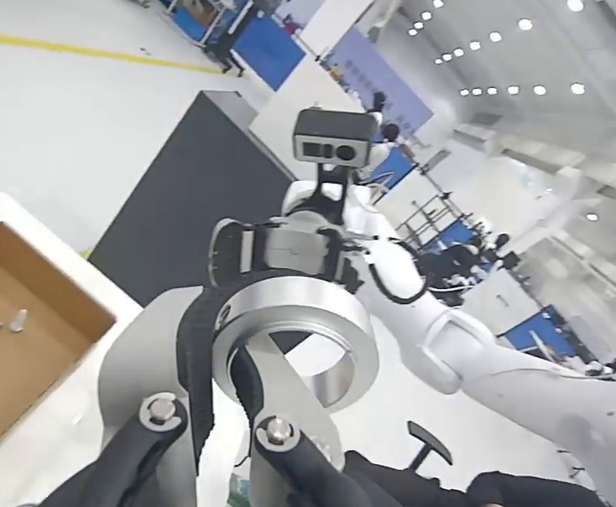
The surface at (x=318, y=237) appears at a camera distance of thirty-seven centimetres.
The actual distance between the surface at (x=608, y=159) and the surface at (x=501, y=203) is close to one hundred sixty centimetres.
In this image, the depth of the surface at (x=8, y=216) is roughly fifty-nine centimetres.
